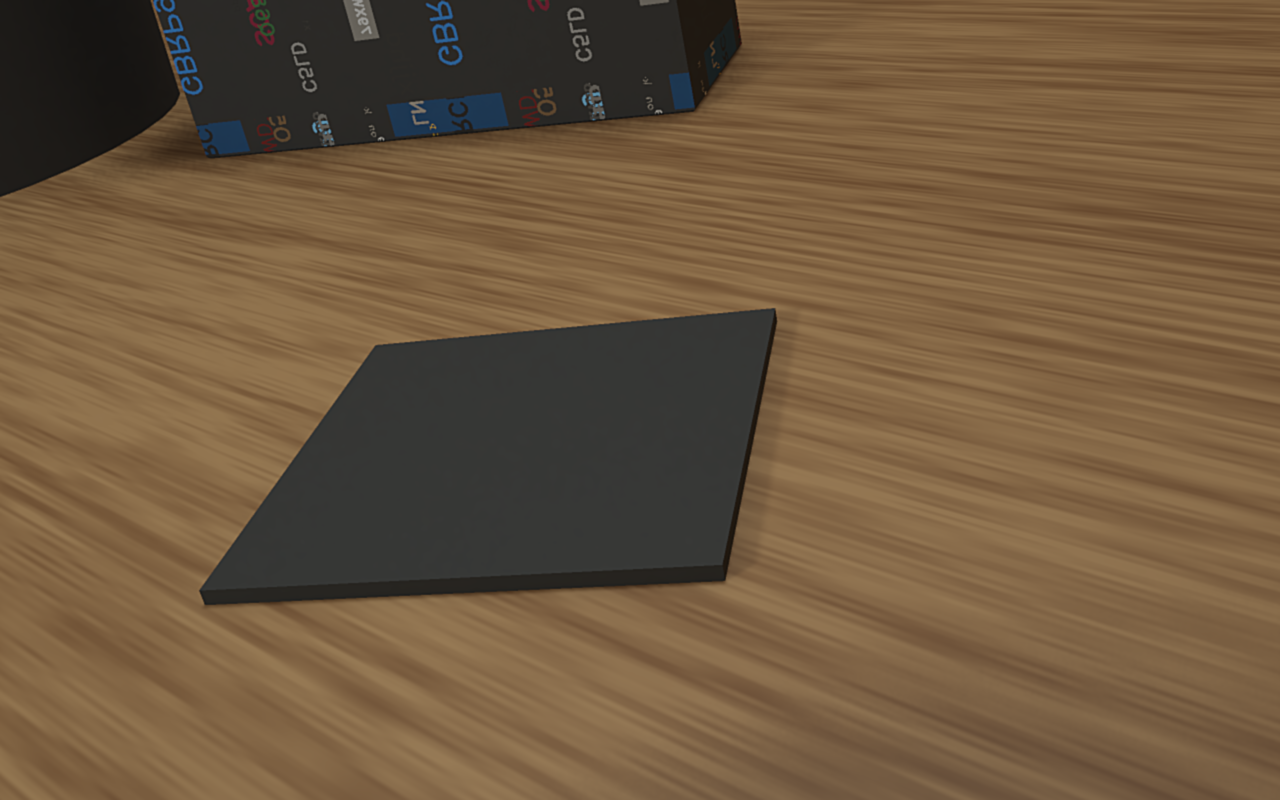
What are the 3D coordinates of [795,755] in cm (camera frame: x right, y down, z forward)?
(1.9, 4.3, 17.3)

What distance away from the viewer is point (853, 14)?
47.4 centimetres

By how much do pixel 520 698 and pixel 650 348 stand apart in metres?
0.097

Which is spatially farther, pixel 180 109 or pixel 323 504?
pixel 180 109

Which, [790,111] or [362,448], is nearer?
[362,448]

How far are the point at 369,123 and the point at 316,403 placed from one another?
0.587 ft

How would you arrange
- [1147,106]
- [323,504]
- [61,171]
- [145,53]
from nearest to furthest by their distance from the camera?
[323,504] → [1147,106] → [61,171] → [145,53]

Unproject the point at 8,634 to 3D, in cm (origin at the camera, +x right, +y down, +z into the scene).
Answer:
(-10.3, 3.8, 23.1)

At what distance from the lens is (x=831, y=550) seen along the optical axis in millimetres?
209

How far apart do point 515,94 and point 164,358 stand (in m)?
0.148

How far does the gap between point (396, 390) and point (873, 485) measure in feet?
0.335

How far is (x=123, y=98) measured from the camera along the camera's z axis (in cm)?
50.4

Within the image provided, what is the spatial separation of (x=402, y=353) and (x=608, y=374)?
51 millimetres

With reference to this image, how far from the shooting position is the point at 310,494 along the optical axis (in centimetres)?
24.7

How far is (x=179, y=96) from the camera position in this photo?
55.4cm

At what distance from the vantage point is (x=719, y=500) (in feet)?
0.725

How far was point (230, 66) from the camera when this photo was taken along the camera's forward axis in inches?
17.49

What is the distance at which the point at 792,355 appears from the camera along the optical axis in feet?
0.872

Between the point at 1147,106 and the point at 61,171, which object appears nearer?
the point at 1147,106

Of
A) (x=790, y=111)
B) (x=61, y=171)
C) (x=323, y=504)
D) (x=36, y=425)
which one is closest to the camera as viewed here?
(x=323, y=504)

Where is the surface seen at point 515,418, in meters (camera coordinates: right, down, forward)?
(-0.023, 0.003, 0.258)

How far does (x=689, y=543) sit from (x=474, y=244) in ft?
0.516

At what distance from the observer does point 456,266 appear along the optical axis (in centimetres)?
33.8
